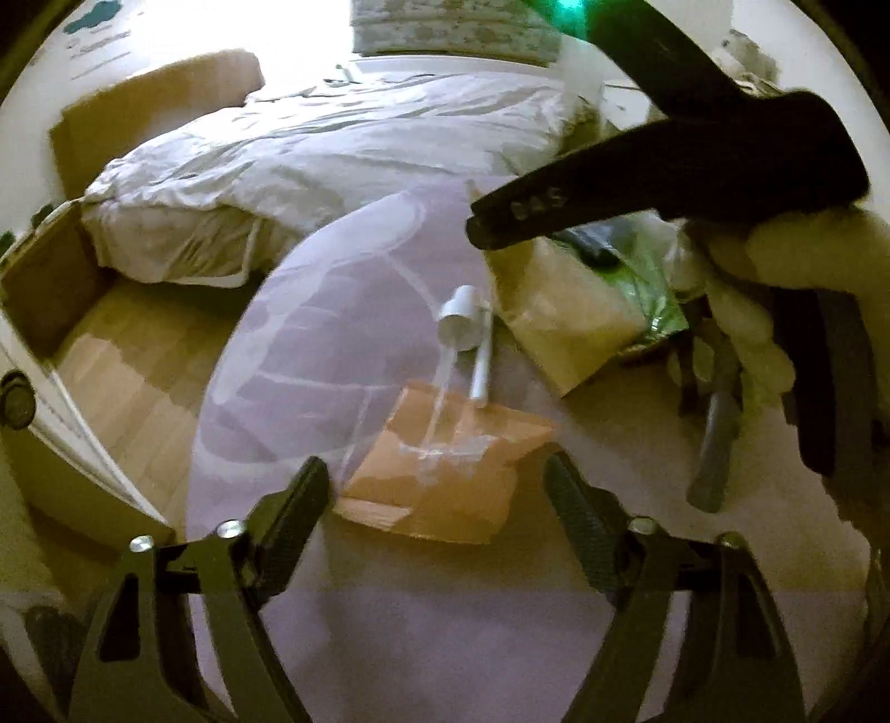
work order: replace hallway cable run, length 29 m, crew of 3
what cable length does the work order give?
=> 29 m
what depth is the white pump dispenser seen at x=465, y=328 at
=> Looks like 164 mm.
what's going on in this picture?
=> it's a wide-angle view of a bedroom with an unmade bed, where a gripper's open jaws point at a few small items on a round lilac surface and a hand holds another black device on the right.
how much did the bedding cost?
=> can't tell from the photo
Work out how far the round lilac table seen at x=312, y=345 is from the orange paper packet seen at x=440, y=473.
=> Looks like 94 mm.
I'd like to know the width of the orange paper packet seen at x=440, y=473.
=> About 58 mm across.
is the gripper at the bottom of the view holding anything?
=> no, its two jaws are open and there's nothing gripped between them.
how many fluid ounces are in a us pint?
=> 16 fluid ounces
